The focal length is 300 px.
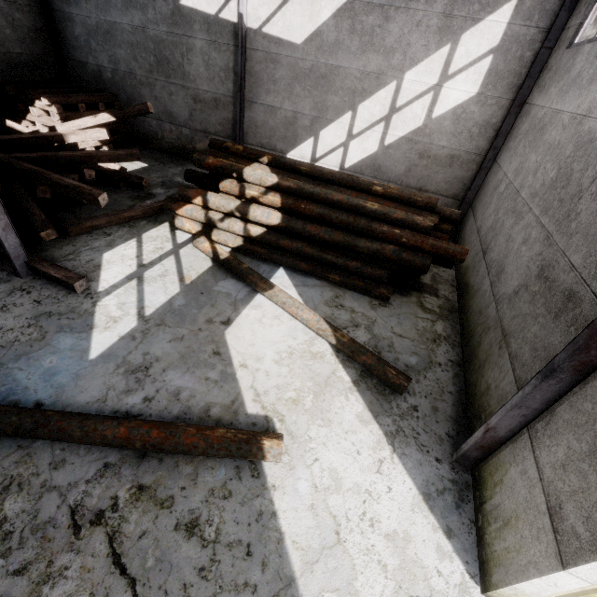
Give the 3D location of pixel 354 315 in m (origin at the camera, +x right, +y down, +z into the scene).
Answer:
(1.13, 0.35, 6.08)

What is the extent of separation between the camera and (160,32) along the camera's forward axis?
384 inches

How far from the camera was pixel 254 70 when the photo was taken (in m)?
9.39

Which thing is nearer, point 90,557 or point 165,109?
point 90,557

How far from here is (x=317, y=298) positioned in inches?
250

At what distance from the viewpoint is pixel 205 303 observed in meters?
5.69

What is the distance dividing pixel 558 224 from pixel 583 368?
2.33 m

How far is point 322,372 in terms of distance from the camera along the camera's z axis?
4848 millimetres

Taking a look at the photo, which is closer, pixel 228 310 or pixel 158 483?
pixel 158 483

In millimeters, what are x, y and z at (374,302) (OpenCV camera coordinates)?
(1662, 92, 6527)

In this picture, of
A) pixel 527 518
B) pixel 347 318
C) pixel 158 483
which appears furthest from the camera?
pixel 347 318

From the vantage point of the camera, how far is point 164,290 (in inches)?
228

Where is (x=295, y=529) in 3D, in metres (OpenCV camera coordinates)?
(-0.03, 2.47, 3.19)

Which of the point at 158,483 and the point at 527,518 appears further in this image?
the point at 158,483

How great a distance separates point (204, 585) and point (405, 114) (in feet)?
34.9

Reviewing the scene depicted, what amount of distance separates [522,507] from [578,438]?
91 cm

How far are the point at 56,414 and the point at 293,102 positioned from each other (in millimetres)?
10036

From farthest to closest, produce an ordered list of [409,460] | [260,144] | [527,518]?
[260,144] → [409,460] → [527,518]

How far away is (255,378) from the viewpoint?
180 inches

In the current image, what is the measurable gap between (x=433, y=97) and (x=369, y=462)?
9.18 metres

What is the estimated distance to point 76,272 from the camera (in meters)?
5.81

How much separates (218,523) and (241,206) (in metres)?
5.72

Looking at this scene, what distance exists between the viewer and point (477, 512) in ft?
11.6
